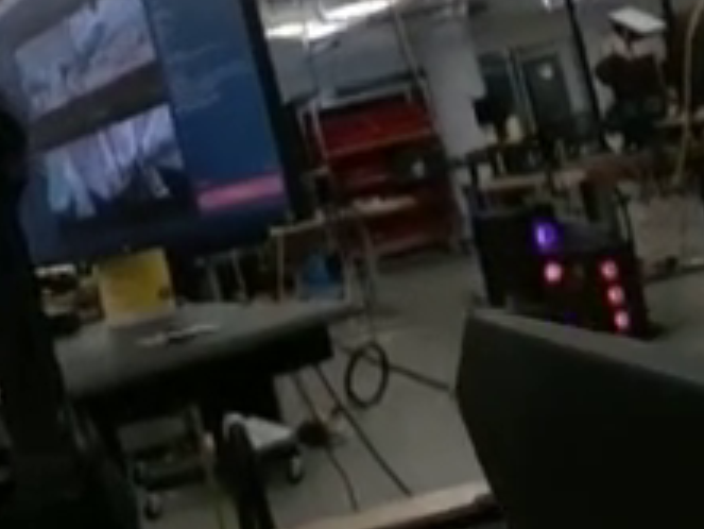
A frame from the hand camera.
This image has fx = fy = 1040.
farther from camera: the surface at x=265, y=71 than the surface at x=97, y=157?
No.
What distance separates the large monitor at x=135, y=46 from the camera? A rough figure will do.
Approximately 1.2m.
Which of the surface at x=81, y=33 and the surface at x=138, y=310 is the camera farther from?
The surface at x=138, y=310.
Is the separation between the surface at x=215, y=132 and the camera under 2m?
Yes.
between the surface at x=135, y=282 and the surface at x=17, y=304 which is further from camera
The surface at x=135, y=282.
